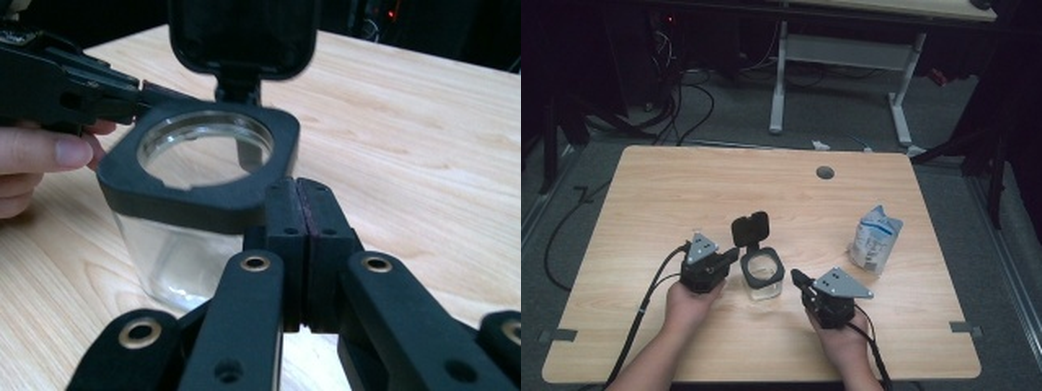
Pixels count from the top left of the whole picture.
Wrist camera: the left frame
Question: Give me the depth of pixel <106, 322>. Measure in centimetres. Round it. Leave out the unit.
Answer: 17

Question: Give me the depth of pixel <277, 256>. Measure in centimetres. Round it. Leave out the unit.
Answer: 8

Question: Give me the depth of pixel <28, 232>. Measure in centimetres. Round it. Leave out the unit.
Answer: 22

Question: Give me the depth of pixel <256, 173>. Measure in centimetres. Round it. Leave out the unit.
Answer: 12

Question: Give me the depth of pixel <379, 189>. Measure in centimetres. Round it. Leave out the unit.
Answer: 25

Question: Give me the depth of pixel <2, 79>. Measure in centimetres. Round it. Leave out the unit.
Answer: 15

